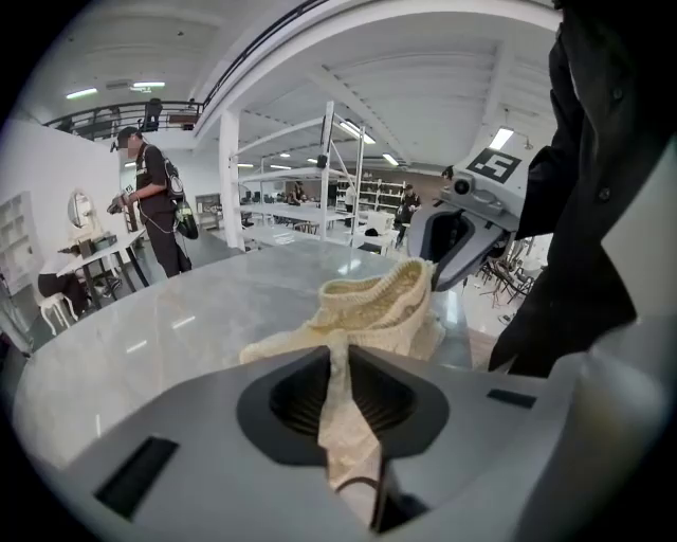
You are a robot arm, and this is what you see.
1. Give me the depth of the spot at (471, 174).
The depth of the spot at (471, 174) is 13.5 centimetres.
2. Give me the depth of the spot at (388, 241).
The depth of the spot at (388, 241) is 187.1 centimetres.
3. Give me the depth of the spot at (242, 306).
The depth of the spot at (242, 306) is 28.9 centimetres.
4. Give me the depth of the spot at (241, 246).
The depth of the spot at (241, 246) is 261.8 centimetres.
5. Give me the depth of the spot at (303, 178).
The depth of the spot at (303, 178) is 195.1 centimetres.
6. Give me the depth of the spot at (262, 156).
The depth of the spot at (262, 156) is 214.3 centimetres.
